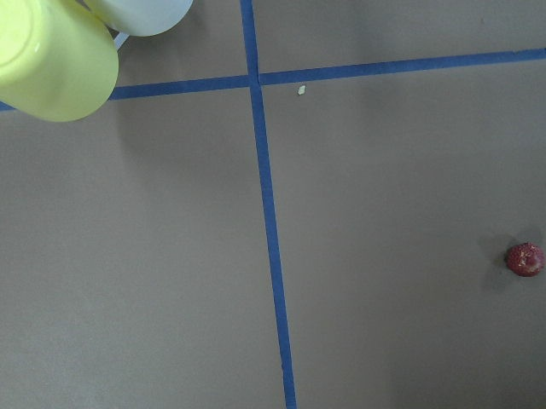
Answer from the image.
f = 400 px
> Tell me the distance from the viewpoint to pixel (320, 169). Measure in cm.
35.2 cm.
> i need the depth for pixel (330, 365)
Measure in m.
0.373 m.
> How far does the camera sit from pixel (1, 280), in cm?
33.8 cm.
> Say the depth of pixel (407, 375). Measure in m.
0.381 m.
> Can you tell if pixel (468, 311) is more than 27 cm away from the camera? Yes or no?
Yes.
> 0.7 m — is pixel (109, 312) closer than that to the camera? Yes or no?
Yes.
